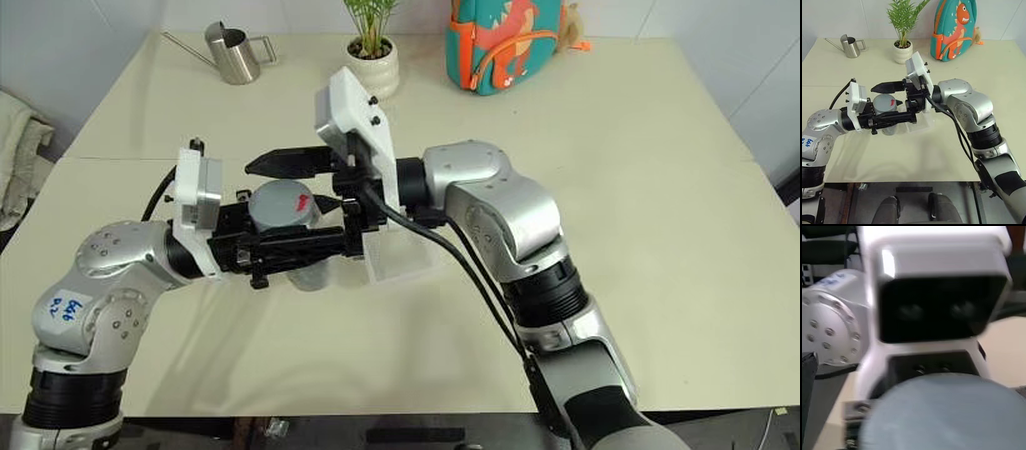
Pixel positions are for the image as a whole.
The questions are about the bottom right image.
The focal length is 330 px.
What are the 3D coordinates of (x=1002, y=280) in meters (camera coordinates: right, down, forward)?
(0.027, -0.017, 0.100)

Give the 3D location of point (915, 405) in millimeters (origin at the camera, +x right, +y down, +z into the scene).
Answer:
(0, 16, 80)

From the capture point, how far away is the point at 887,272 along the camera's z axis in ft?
0.305

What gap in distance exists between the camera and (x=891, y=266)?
0.305 ft

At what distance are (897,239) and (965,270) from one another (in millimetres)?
22

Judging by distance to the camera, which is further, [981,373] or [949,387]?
[981,373]

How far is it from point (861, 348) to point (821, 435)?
17.5cm

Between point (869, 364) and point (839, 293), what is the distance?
0.098 meters

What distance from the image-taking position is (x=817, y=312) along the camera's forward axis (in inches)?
8.86

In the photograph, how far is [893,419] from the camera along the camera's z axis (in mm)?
77

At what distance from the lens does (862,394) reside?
0.139 meters

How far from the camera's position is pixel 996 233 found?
0.101 meters

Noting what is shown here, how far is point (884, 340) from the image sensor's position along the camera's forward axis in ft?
0.405

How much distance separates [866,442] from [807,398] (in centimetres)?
2.7

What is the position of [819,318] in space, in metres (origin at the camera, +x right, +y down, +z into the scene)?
(-0.065, -0.013, 0.227)

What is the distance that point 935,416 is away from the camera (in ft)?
0.252

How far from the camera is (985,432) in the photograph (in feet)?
0.244

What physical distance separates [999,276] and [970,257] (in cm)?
1.1

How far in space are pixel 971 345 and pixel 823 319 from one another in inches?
5.02
